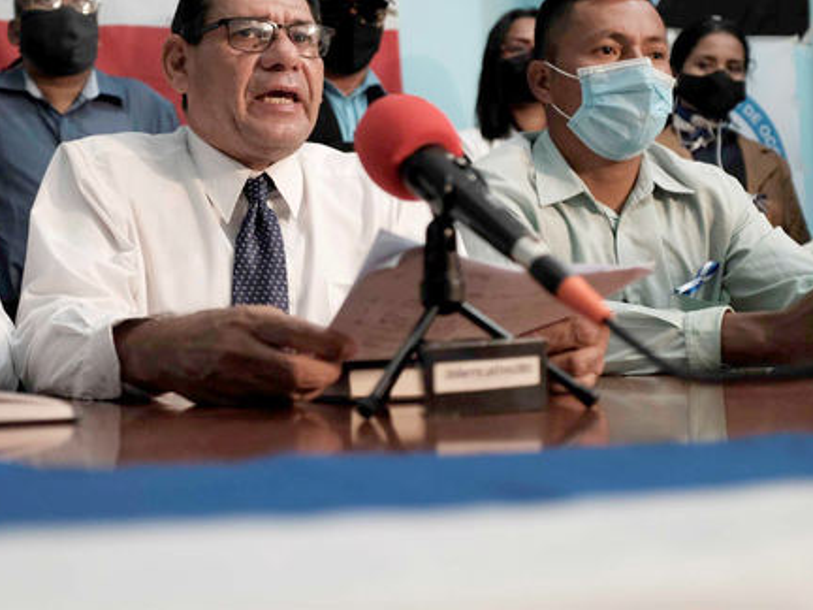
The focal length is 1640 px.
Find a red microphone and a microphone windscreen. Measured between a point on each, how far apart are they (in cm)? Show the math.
Red microphone: at (458, 191), depth ~ 108.4 cm
Microphone windscreen: at (399, 138), depth ~ 112.7 cm
Difference in the image plane ~ 5.1 cm
Depth difference = 112.7 - 108.4 = 4.3 cm
Total distance = sqrt(difference in the image plane**2 + depth difference**2) = sqrt(5.1**2 + 4.3**2) = 6.7 cm
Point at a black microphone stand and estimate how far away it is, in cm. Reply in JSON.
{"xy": [443, 305], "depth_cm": 111.4}
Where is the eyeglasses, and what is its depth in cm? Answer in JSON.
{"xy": [268, 32], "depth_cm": 167.5}
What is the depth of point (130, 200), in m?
1.62
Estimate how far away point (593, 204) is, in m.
1.90
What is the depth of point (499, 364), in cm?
111.6
